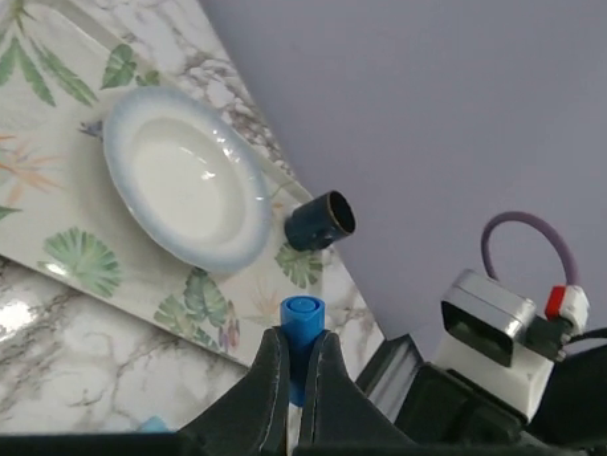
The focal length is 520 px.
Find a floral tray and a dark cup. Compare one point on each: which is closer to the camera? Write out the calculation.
Floral tray: at (8, 169), depth ~ 42.3 cm
Dark cup: at (322, 222), depth ~ 66.6 cm
Compare the depths: 42.3 < 66.6
Closer: floral tray
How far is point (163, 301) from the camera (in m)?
0.500
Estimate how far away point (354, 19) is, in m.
0.734
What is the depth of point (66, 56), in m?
0.513
